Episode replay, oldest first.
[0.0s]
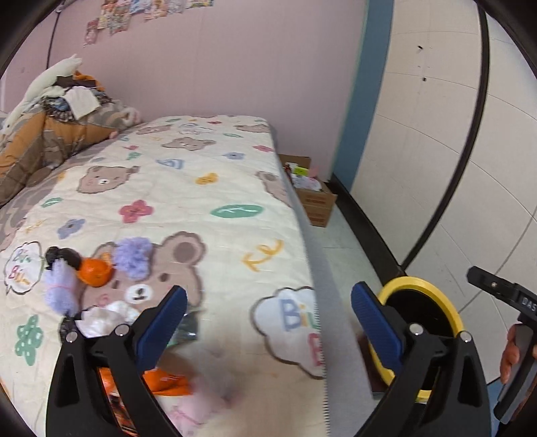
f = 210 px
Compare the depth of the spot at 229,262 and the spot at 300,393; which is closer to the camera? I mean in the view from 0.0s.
The spot at 300,393.
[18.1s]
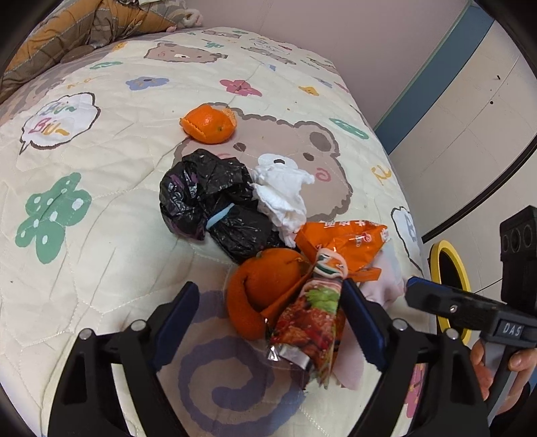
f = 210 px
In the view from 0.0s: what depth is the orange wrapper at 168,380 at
About 13 cm.
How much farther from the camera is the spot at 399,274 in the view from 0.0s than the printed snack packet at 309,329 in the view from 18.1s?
83 cm.
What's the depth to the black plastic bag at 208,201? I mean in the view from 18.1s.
About 14 cm.
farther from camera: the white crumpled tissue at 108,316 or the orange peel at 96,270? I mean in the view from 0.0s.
The orange peel.
